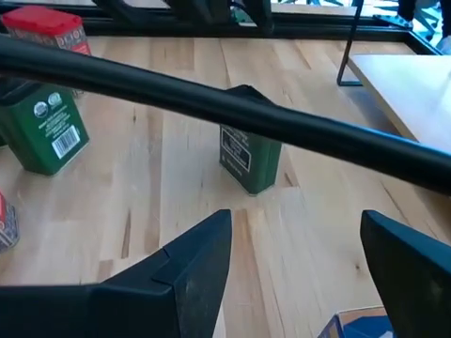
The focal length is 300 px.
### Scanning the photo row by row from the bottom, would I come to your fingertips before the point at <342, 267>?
no

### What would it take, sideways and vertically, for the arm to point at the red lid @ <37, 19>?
24.9cm to the left, then 9.3cm up

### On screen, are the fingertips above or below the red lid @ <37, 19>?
below

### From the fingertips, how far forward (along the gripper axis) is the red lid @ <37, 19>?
approximately 24.7cm

